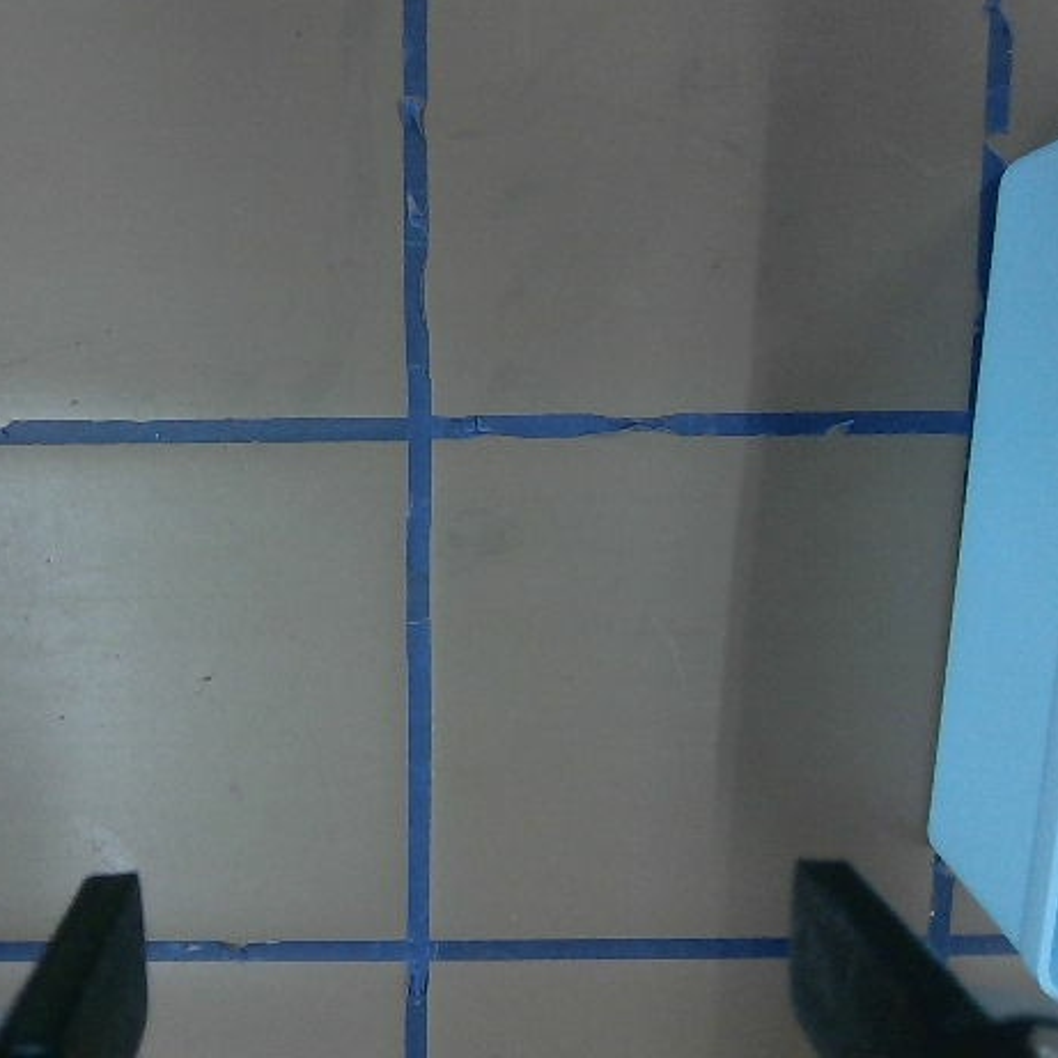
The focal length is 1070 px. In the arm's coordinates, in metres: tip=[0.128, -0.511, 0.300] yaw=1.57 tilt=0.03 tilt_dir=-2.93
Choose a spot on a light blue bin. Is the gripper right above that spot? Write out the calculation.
Light blue bin: pixel (1022, 792)
Going straight down, the gripper lands at: (416, 587)
Error right in the image ≈ 0.222 m
Error up in the image ≈ -0.073 m
Image right, in the arm's axes = (cos(yaw), sin(yaw)) = (cos(1.57), sin(1.57)) = (0.001, 1.000)
Image up, in the arm's axes = (-sin(yaw), cos(yaw)) = (-1.000, 0.001)
Move = error right * image right + error up * image up = 0.222 * (0.001, 1.000) + (-0.073) * (-1.000, 0.001) = (0.073, 0.222) m
Goal = tip + move = (0.128, -0.511) + (0.073, 0.222) = (0.201, -0.289) m
Distance to move = sqrt(0.073^2 + 0.222^2) = 0.234 m
Lined up (within 0.02 m)? 0.234 >= 0.02, so no
